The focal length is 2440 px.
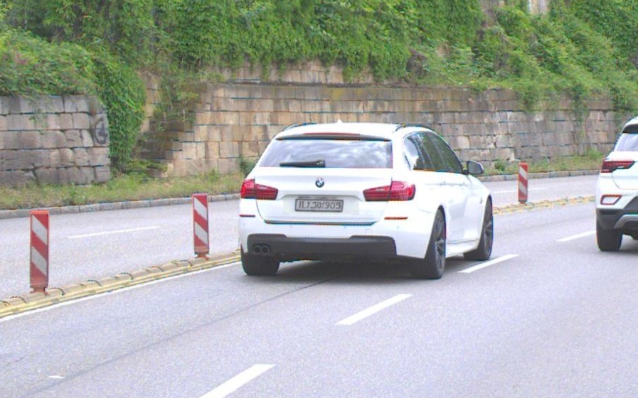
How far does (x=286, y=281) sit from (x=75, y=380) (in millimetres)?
8264

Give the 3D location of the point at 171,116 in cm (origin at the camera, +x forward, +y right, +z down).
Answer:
(4384, -265, -147)

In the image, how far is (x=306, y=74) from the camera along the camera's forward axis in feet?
160

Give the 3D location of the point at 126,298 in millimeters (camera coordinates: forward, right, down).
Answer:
(20380, -1604, 819)

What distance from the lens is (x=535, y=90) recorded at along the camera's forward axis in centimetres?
5851

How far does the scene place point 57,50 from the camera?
39.0 m

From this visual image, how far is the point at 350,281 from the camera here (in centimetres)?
2254

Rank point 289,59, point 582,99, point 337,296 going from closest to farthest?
point 337,296, point 289,59, point 582,99

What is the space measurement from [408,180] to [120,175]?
19.2 m

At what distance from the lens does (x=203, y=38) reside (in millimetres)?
45404

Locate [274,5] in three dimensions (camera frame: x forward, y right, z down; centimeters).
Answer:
(4688, -86, -371)

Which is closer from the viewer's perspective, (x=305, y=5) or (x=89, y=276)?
(x=89, y=276)

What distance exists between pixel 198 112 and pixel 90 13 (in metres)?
3.66

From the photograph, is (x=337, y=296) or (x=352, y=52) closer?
(x=337, y=296)

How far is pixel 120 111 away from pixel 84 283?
18446 millimetres

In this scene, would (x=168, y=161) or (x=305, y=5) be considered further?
(x=305, y=5)

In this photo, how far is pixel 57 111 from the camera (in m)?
38.1

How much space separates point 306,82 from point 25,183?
11896 millimetres

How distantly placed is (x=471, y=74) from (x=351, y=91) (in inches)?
304

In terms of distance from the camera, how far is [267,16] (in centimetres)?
4673

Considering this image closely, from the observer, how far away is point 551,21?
61.8m

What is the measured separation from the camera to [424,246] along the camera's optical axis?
21.7 metres

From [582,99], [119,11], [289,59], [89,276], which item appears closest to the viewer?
[89,276]
